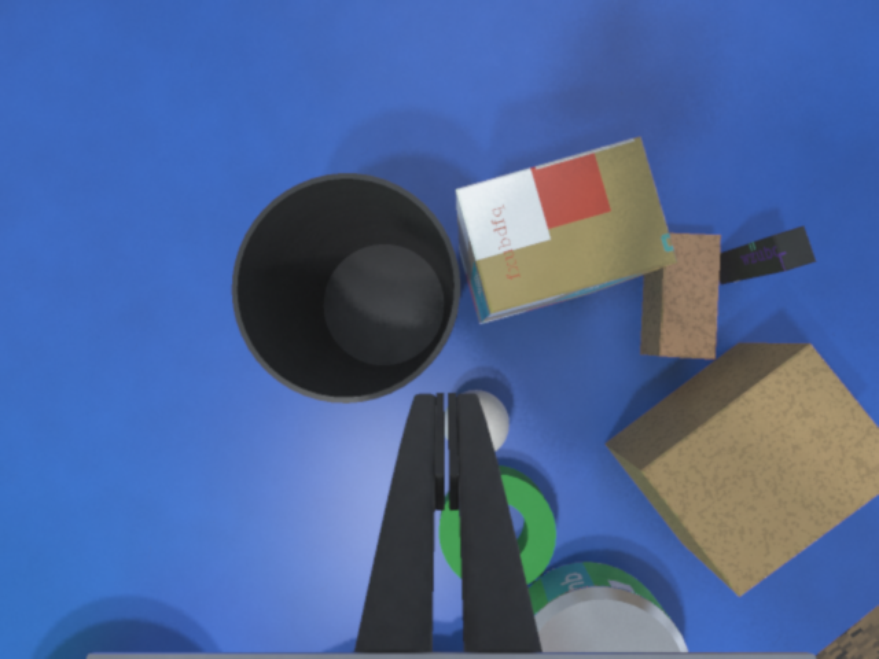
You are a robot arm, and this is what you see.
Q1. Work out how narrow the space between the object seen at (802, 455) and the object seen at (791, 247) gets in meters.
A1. Around 0.033 m.

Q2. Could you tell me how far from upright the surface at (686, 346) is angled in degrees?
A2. Around 90 degrees.

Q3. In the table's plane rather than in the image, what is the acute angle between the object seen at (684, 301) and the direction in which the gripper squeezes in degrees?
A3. Around 86 degrees.

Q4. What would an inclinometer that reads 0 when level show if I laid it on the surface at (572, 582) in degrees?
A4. Around 90 degrees.

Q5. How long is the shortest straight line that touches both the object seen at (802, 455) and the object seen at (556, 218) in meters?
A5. Around 0.070 m.

